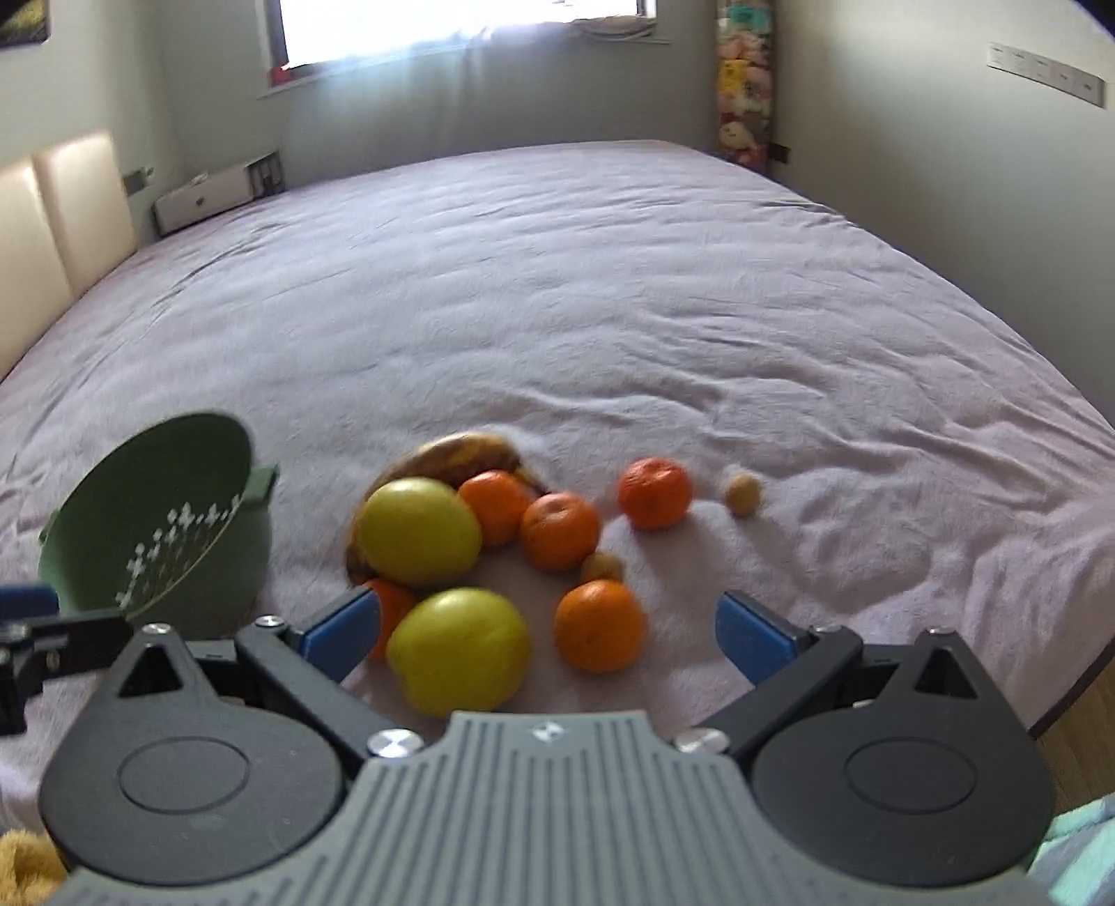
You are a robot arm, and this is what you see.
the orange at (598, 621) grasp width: 1.9 inches
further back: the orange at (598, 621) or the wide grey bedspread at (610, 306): the wide grey bedspread
